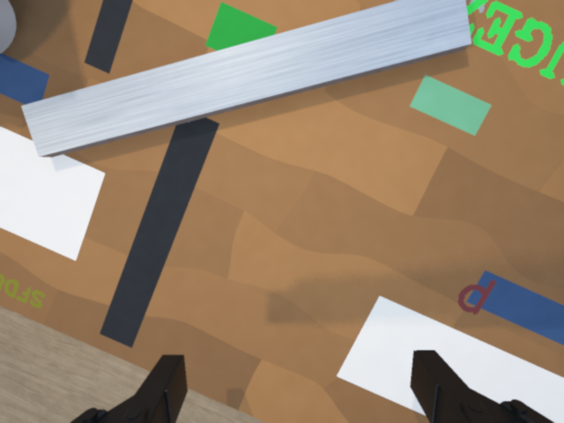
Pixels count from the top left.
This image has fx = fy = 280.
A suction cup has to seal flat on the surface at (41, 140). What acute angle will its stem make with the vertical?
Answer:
approx. 0 degrees
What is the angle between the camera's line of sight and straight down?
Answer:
approx. 9 degrees
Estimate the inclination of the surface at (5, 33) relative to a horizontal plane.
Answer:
approx. 90 degrees
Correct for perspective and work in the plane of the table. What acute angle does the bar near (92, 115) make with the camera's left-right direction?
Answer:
approx. 13 degrees
